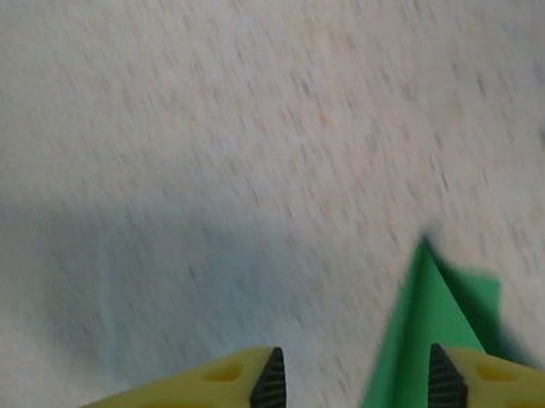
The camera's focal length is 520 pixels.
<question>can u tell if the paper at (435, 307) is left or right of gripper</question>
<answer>right</answer>
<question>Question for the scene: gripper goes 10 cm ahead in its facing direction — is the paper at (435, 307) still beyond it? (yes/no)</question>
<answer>no</answer>
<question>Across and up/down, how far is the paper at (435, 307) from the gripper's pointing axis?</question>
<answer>right by 2.7 cm, then down by 4.4 cm</answer>
